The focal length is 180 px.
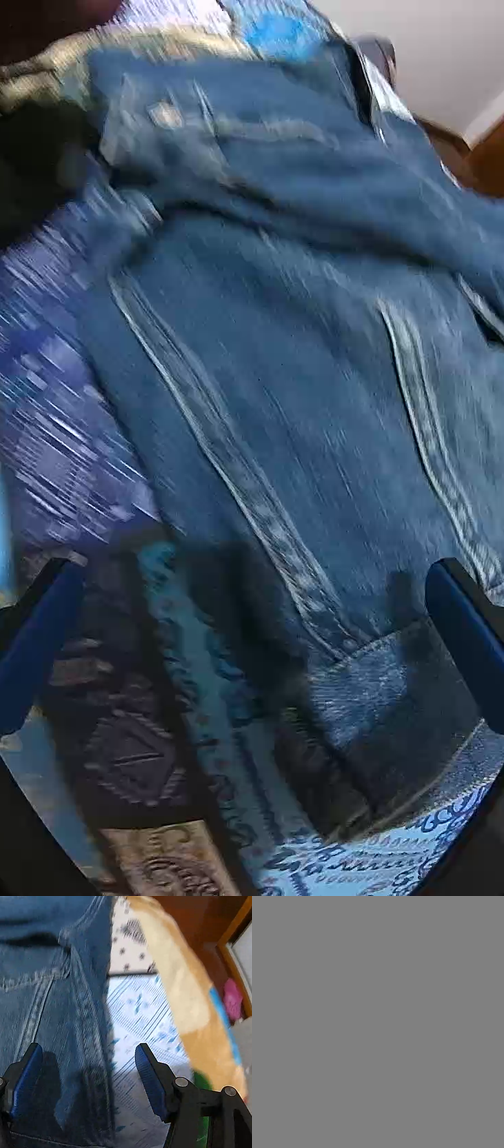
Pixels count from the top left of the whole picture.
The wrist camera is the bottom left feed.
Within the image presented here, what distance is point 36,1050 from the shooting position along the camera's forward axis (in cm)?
9.5

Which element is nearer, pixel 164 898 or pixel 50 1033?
pixel 50 1033

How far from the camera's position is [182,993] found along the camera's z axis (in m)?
0.187

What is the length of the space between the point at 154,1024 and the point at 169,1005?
0.028 m

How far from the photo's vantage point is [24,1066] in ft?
0.262

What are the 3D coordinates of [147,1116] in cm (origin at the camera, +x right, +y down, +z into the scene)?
(2.2, 7.9, 13.5)

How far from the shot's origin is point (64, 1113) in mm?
112

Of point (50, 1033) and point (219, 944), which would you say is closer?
point (50, 1033)

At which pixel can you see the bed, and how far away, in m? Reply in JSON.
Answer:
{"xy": [138, 1014], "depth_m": 0.162}

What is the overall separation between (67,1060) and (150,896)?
4.200 ft

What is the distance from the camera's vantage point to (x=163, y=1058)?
153mm

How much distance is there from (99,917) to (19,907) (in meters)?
0.097

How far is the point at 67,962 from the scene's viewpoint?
0.513 feet

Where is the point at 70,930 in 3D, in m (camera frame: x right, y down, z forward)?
(-0.053, -0.093, 0.157)

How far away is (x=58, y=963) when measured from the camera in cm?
15.4

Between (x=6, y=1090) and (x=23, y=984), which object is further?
(x=23, y=984)

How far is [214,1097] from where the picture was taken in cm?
7.7

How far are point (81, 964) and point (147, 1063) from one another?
0.102 metres
